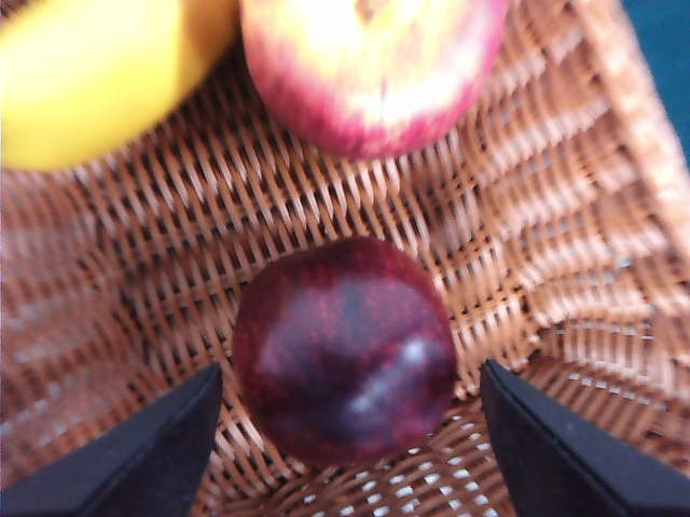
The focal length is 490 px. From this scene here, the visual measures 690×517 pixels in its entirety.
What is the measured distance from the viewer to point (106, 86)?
0.400 feet

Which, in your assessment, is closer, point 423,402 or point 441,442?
point 423,402

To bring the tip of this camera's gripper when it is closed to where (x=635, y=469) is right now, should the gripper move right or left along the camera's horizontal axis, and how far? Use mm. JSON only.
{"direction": "right", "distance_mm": 42}

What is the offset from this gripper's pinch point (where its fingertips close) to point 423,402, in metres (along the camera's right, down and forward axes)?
(0.016, 0.004, -0.007)

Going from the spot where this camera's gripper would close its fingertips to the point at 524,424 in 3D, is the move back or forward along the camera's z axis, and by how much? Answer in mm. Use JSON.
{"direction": "back", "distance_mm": 28}

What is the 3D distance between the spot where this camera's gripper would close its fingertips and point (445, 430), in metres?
0.067

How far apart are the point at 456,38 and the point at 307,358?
8.2 cm

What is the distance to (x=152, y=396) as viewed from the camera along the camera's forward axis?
6.34 inches

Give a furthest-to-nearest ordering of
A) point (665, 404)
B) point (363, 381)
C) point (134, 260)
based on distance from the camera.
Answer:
point (134, 260) > point (665, 404) > point (363, 381)

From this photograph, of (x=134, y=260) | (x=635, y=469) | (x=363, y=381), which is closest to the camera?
(x=635, y=469)

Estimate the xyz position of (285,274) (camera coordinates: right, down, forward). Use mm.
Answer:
(-17, 4, 124)

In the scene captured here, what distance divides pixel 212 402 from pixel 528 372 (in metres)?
0.118

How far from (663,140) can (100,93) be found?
14.6 cm

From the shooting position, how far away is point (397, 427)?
11.6 cm

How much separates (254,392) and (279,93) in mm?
75

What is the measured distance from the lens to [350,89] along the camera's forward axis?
0.115 metres

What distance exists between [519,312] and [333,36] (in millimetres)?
119

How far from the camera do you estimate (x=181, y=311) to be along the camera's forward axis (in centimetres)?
16.9

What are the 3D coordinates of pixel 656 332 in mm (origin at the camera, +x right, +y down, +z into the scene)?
(89, 21, 144)

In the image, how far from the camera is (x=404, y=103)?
0.116 m

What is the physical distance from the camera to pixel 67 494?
0.071m

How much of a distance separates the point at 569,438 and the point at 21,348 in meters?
0.129

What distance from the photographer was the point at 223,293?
17.0 centimetres

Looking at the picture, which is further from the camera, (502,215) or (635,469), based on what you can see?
(502,215)

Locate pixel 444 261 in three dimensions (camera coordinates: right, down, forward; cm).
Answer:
(3.4, 0.1, 18.1)

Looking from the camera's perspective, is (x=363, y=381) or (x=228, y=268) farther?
(x=228, y=268)

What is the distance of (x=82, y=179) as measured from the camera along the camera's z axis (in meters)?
0.164
